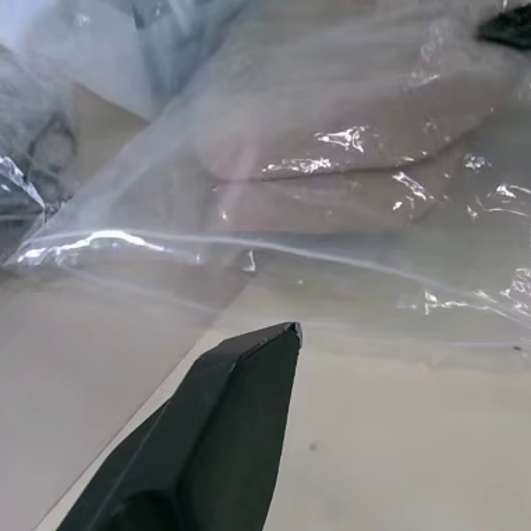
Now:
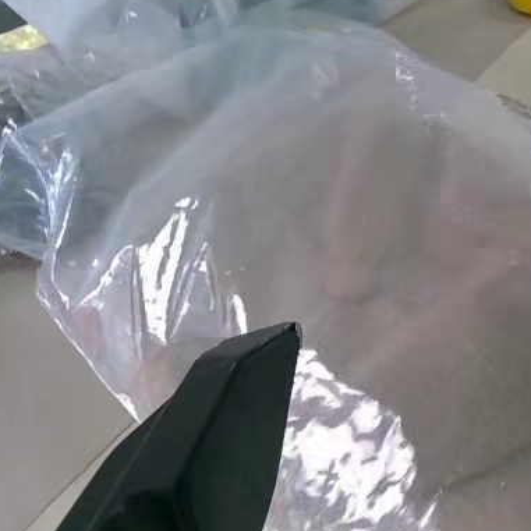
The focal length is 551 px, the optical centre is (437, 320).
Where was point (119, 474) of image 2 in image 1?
on the gripper
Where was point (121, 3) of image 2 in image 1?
[74, 6]
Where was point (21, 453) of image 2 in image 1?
[9, 463]
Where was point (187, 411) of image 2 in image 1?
on the gripper
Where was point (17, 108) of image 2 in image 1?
out of view
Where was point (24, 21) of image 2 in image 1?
out of view
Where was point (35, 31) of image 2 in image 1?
out of view
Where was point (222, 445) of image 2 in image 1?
on the gripper
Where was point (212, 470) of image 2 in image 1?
on the gripper
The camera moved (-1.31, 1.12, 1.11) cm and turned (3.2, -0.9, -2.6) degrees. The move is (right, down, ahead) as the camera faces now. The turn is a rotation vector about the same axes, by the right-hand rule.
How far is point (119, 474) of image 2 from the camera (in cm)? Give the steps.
Same point in image 1: it moves with the camera, so can't triangulate
Depth: about 6.1 cm
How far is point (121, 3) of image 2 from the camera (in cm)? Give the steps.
Same point in image 1: (74, 6)
Lens distortion: too large to triangulate
Depth: about 32.8 cm
